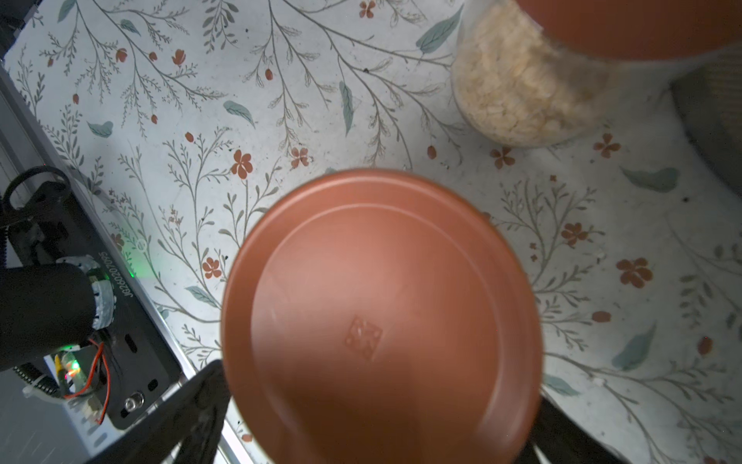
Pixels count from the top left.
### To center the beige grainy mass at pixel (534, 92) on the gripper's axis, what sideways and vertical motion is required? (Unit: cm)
7.4 centimetres right; 8.6 centimetres up

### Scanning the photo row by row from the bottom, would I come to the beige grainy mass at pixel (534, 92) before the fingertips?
no

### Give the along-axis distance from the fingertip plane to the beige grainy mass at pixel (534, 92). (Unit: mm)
~62 millimetres

